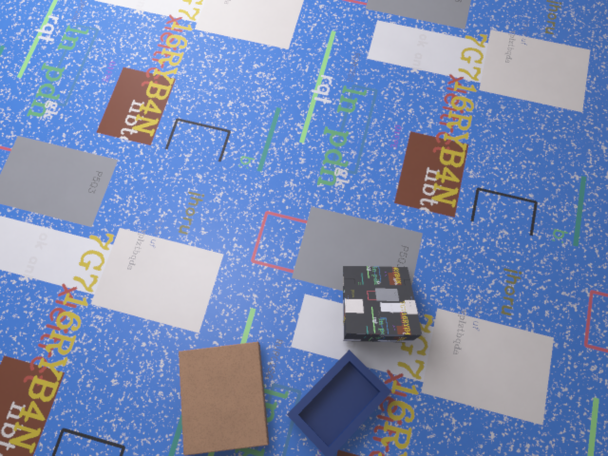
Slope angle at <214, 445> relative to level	0°
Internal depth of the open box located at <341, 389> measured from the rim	18 mm
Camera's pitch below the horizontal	72°
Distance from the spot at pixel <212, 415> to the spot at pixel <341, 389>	140 mm
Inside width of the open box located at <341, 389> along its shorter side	45 mm
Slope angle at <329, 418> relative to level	0°
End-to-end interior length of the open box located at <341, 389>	77 mm
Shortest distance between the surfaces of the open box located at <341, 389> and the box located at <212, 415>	23 mm
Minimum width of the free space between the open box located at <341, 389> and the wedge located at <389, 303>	11 mm
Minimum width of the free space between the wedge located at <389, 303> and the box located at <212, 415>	93 mm
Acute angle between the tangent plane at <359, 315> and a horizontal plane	40°
